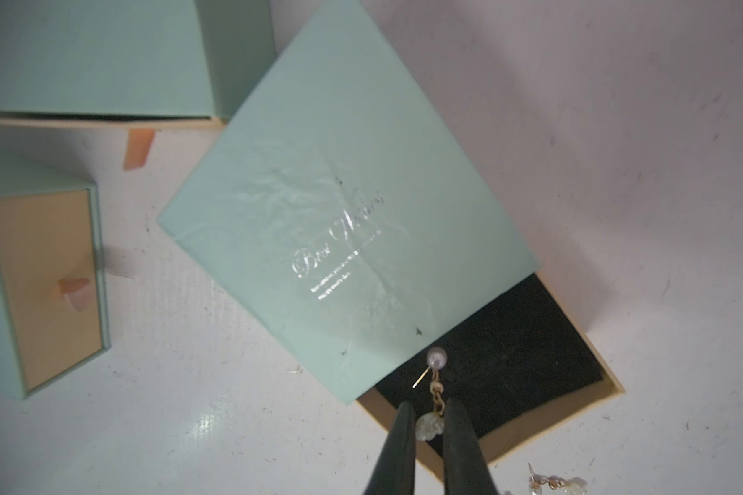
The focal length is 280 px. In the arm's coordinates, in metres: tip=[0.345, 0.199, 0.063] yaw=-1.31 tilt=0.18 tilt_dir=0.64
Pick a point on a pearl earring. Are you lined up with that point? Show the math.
Pearl earring: pixel (427, 425)
Going straight down, the gripper lands at: (418, 327)
Error right in the picture ≈ 0.005 m
Error up in the picture ≈ -0.026 m
Picture right, in the arm's axes = (cos(yaw), sin(yaw)) = (cos(-1.31), sin(-1.31)) = (0.258, -0.966)
Picture up, in the arm's axes = (-sin(yaw), cos(yaw)) = (0.966, 0.258)
Move = error right · picture right + error up · picture up = 0.005 · (0.258, -0.966) + (-0.026) · (0.966, 0.258) = (-0.024, -0.012) m
New position = tip + move = (0.345, 0.199) + (-0.024, -0.012) = (0.321, 0.187) m
Length of the move = √((-0.024)² + (-0.012)²) = 0.027 m
Lined up (within 0.02 m)? 0.027 ≥ 0.02, so no
